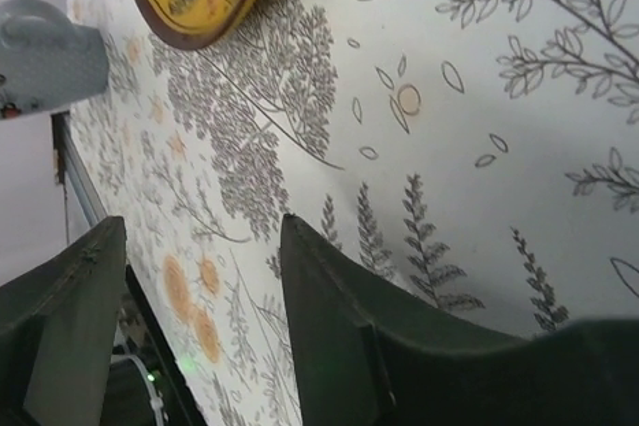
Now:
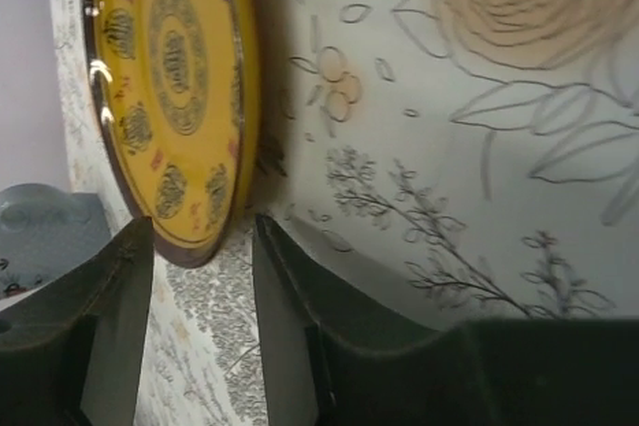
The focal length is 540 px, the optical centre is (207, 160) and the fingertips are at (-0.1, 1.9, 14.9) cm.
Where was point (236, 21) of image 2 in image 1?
out of view
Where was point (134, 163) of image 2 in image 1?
out of view
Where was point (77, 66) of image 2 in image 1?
out of view
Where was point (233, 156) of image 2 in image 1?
out of view
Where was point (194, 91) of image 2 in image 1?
out of view
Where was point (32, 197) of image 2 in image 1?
[33, 15]
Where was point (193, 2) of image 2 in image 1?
out of view
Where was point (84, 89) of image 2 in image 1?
out of view
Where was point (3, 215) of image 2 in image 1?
[3, 28]
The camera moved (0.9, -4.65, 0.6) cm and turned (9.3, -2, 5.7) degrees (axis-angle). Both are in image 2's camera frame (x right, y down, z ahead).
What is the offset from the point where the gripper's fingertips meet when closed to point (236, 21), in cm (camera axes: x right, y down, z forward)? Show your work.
Match in image 1: out of view, so can't triangulate
Depth by eye ≈ 13.7 cm
Right of the camera = (x - centre x) * depth / focal length = (236 - 207) * 13.7 / 540 = 0.7 cm
Down from the camera = (y - centre y) * depth / focal length = (21 - 160) * 13.7 / 540 = -3.5 cm
Offset = (right, down, depth) - fingertips = (0.7, -3.5, 13.7) - (-0.1, 1.9, 14.9) = (0.8, -5.4, -1.2) cm
Between the fingers? no
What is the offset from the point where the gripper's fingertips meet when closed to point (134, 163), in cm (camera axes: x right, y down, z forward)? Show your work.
Match in image 1: out of view, so can't triangulate
Depth by eye ≈ 24.5 cm
Right of the camera = (x - centre x) * depth / focal length = (134 - 207) * 24.5 / 540 = -3.3 cm
Down from the camera = (y - centre y) * depth / focal length = (163 - 160) * 24.5 / 540 = 0.1 cm
Offset = (right, down, depth) - fingertips = (-3.3, 0.1, 24.5) - (-0.1, 1.9, 14.9) = (-3.2, -1.8, 9.6) cm
Between the fingers? no
